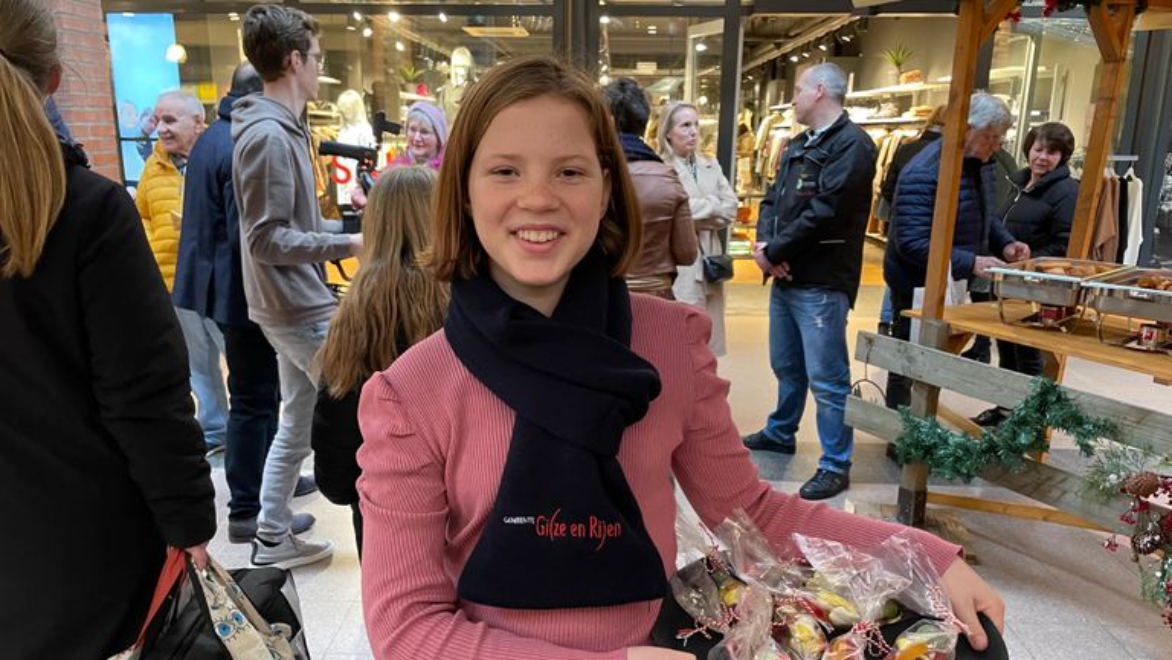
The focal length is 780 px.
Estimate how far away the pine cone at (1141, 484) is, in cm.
209.7
